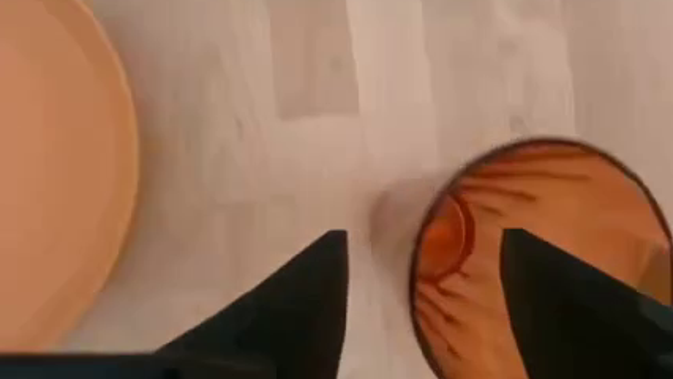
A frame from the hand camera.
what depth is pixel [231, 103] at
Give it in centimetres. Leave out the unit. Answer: 28.9
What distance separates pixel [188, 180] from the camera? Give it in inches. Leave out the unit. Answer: 11.3
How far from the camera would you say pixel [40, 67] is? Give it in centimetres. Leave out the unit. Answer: 27.8
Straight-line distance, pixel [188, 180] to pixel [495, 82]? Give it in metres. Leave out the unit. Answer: 0.188
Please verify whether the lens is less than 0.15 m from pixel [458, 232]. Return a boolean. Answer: False
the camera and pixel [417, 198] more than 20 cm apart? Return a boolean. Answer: True
